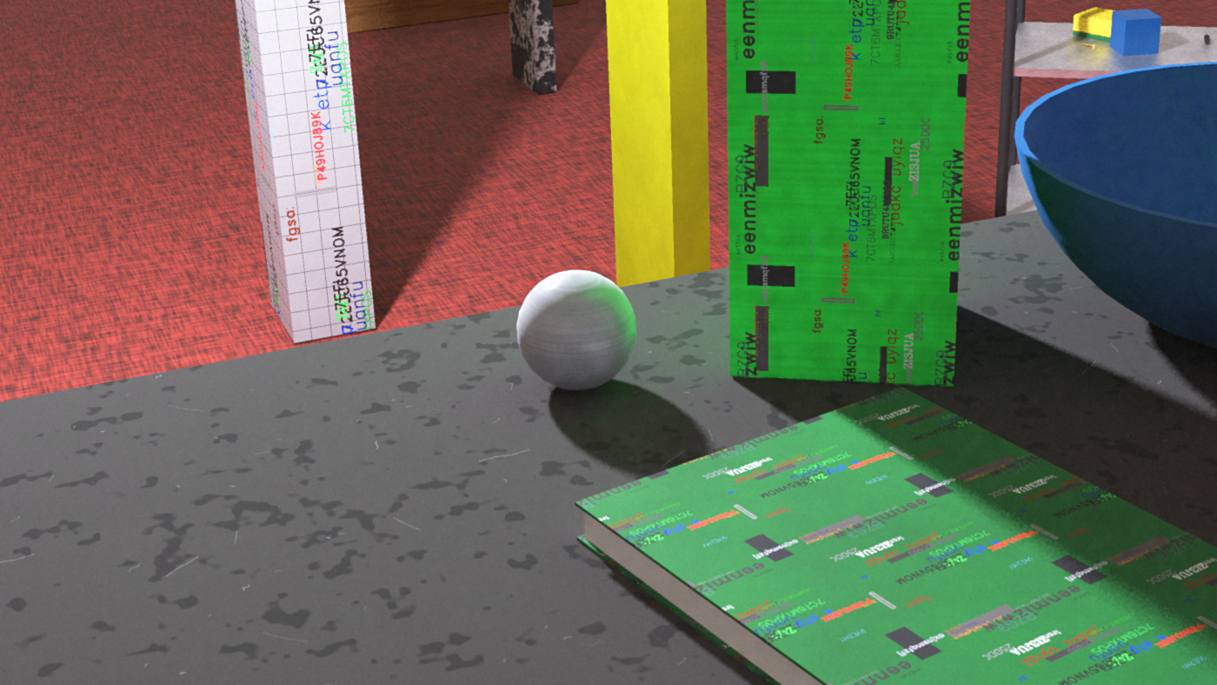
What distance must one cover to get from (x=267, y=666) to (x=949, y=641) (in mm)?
174

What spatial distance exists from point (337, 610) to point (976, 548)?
0.17m

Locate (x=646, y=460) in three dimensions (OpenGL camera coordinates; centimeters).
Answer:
(1.2, -3.6, -58.3)

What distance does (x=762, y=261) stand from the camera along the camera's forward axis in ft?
2.02

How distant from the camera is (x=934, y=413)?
1.894ft

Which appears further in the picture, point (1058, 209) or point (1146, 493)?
point (1058, 209)

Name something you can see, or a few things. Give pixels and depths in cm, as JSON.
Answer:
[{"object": "ball", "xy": [576, 329], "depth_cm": 60.6}]

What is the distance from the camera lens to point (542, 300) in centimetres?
61.2

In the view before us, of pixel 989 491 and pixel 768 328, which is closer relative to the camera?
pixel 989 491

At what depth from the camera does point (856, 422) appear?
57.3 cm

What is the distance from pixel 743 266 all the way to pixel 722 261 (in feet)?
6.54

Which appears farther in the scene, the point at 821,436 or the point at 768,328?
the point at 768,328

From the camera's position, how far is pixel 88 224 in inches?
111.56

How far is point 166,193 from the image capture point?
116.15 inches

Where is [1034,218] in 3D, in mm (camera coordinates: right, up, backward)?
(172, 50, -760)

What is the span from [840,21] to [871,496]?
0.15 meters

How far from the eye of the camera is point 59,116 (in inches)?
131.72

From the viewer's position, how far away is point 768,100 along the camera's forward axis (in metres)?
0.59
